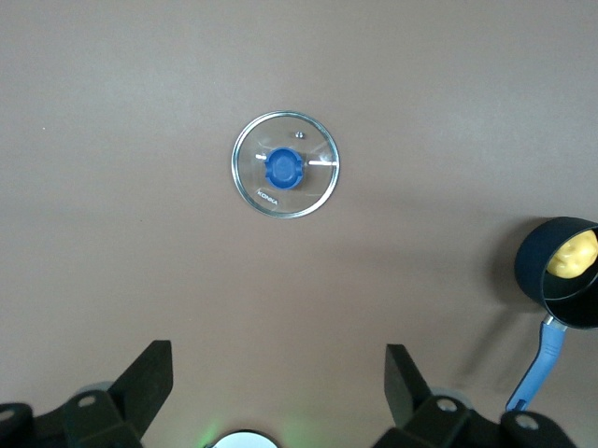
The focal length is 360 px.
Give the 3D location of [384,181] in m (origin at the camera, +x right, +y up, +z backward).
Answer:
(0.136, 0.077, -0.596)

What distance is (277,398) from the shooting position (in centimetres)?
69.0

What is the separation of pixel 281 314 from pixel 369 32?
1.586 ft

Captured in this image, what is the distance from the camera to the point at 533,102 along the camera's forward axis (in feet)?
1.862

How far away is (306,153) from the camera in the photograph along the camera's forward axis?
0.583m

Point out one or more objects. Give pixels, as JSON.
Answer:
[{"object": "pot", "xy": [547, 281]}]

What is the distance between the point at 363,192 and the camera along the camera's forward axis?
0.600 meters

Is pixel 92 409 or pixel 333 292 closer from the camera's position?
pixel 92 409

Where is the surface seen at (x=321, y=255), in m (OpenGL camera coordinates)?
(0.034, -0.047, -0.625)

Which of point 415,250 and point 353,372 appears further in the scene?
point 353,372

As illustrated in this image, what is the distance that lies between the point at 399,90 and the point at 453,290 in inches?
14.02

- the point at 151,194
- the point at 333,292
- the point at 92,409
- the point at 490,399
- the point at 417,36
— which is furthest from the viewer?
the point at 490,399

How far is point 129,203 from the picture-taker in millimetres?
603

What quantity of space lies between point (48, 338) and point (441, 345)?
72.5 centimetres

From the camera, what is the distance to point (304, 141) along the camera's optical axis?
1.899ft

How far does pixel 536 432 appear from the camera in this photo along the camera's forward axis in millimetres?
92

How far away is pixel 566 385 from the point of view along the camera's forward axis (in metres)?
0.685

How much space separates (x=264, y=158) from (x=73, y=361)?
52.5cm
